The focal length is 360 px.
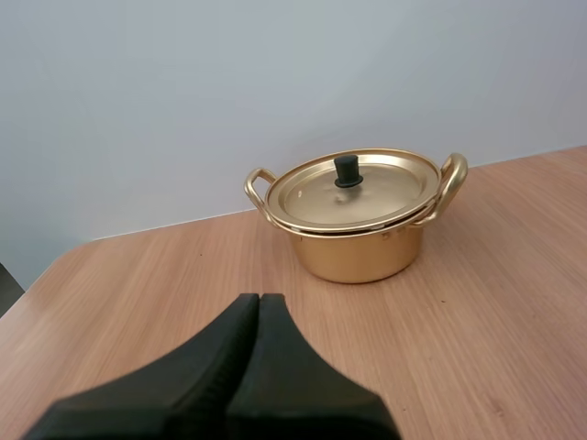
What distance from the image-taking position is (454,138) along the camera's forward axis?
468 millimetres

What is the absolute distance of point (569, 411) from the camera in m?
0.204

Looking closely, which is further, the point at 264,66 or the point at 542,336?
the point at 264,66

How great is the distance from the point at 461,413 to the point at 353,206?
0.547 ft

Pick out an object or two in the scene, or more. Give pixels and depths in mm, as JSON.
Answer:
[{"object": "pot", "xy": [362, 247], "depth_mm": 293}]

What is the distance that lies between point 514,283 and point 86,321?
15.93 inches

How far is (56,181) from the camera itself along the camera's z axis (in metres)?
0.475

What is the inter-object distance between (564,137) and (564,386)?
38.6 cm

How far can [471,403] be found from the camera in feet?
0.713

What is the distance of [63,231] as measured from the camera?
516 millimetres

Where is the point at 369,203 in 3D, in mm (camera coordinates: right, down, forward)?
(59, -13, 305)

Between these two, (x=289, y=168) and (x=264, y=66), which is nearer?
(x=264, y=66)

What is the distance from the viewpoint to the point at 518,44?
0.412 meters

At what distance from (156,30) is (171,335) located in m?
0.320

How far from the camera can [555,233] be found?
1.107 feet

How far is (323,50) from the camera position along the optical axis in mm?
406

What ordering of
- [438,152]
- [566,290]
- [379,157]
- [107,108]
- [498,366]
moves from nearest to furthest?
[498,366]
[566,290]
[379,157]
[107,108]
[438,152]

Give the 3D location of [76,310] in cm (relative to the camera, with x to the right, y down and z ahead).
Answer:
(-24.0, 9.8, 38.0)
